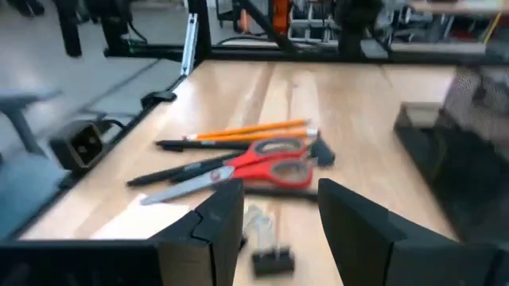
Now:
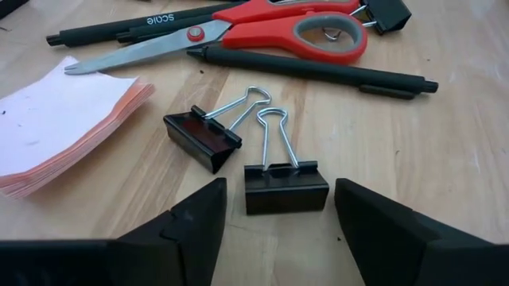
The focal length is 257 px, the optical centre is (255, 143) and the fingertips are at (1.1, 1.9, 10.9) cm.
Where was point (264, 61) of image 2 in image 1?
[256, 189]
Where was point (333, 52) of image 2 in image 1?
[294, 181]
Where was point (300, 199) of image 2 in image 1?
[282, 269]
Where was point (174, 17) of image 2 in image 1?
[200, 165]
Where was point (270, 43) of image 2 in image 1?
[259, 177]
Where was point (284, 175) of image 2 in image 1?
[272, 257]
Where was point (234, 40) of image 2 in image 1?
[237, 177]
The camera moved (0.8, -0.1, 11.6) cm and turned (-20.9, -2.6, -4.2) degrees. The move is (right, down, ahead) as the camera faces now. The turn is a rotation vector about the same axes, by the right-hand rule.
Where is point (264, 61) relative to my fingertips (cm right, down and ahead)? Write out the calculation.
In image 1: (256, 189)
Lens distortion: small
With the camera's turn undone = (256, 189) rotated by (20.9, 2.6, 4.2) degrees = (268, 95)
Disparity in y = 95 - 61 = 34 px
Pixels from centre = 95 - 143 = -48 px
Depth = (focal length * move down - pixels from centre * move ahead) / disparity = (257 * (-0.1) - (-48) * 11.6) / 34 = (-25.7 - (-556.8)) / 34 = 531.1 / 34 = 15.6 cm
Right of the camera = (x - centre x) * depth / focal length = (264 - 255) * 15.6 / 257 = 0.5 cm
Down from the camera = (y - centre y) * depth / focal length = (61 - 143) * 15.6 / 257 = -5.0 cm
From the fingertips = (right, down, depth) - fingertips = (0.5, -5.0, 15.6) - (1.1, 1.9, 10.9) = (-0.6, -6.9, 4.7) cm
If I closed now, would that point be between the fingertips? no
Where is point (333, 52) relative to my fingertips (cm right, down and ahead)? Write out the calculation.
In image 1: (294, 181)
Lens distortion: small
With the camera's turn undone = (294, 181) rotated by (20.9, 2.6, 4.2) degrees = (307, 89)
Disparity in y = 89 - 52 = 37 px
Pixels from centre = 89 - 143 = -54 px
Depth = (focal length * move down - pixels from centre * move ahead) / disparity = (257 * (-0.1) - (-54) * 11.6) / 37 = (-25.7 - (-626.4)) / 37 = 600.7 / 37 = 16.2 cm
Right of the camera = (x - centre x) * depth / focal length = (333 - 255) * 16.2 / 257 = 4.9 cm
Down from the camera = (y - centre y) * depth / focal length = (52 - 143) * 16.2 / 257 = -5.7 cm
From the fingertips = (right, down, depth) - fingertips = (4.9, -5.7, 16.2) - (1.1, 1.9, 10.9) = (3.8, -7.6, 5.3) cm
If I closed now, would that point be between the fingertips? no
